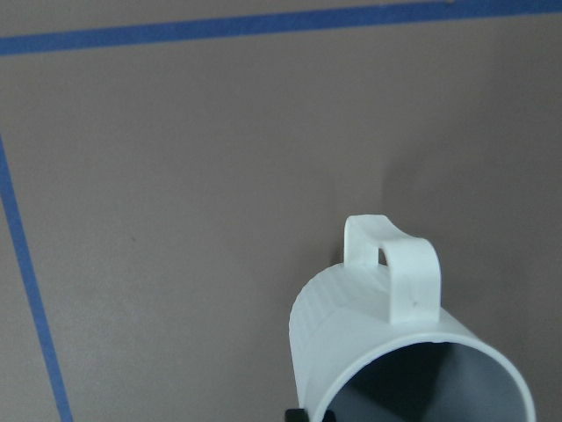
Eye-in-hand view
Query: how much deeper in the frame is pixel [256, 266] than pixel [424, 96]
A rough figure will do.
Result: about 4 centimetres
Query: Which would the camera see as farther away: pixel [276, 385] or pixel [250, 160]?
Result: pixel [276, 385]
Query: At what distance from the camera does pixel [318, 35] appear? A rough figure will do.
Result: about 22 centimetres
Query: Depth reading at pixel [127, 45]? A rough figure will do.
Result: about 22 centimetres
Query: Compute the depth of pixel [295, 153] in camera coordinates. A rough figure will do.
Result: about 23 centimetres
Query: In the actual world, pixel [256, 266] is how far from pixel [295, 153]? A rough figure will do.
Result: about 7 centimetres
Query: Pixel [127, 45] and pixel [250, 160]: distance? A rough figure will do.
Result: about 9 centimetres
